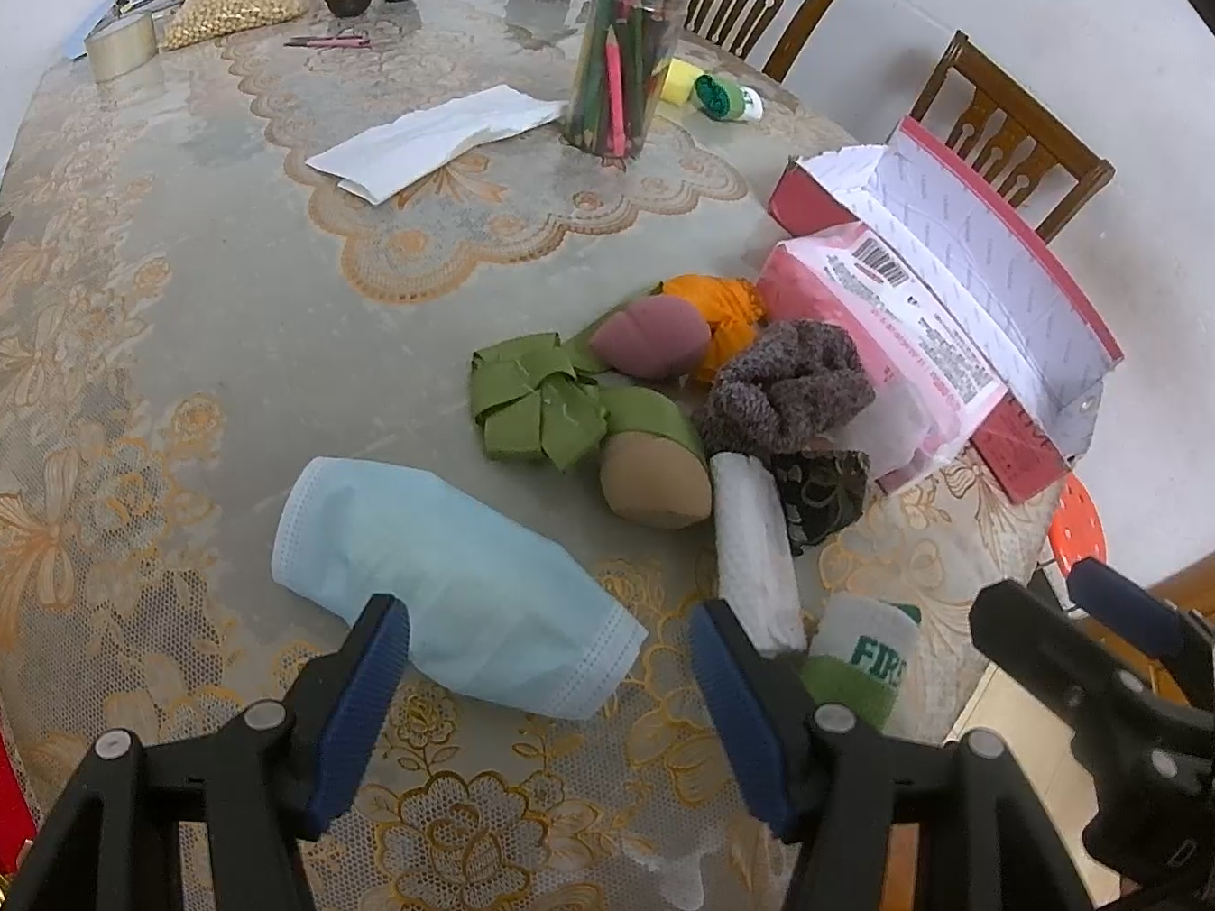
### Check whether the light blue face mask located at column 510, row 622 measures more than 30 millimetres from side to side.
yes

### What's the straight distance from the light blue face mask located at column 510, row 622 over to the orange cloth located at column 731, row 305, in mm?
roughly 187 millimetres

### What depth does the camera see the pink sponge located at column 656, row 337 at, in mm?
roughly 232 millimetres

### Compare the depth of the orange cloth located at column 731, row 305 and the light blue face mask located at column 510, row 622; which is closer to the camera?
the light blue face mask

